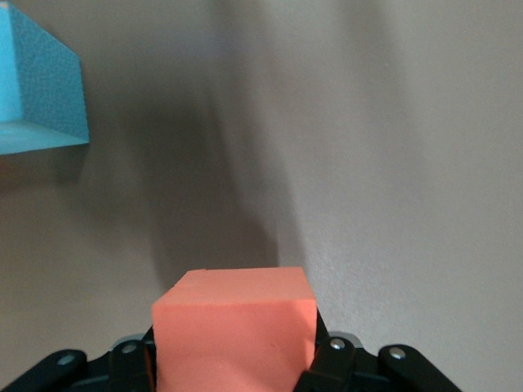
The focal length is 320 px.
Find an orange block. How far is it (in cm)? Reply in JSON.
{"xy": [234, 330], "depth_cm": 11.0}
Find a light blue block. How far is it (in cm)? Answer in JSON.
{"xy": [42, 104], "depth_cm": 16.5}
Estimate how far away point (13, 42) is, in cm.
15.0
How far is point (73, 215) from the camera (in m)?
0.21
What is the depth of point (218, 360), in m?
0.11
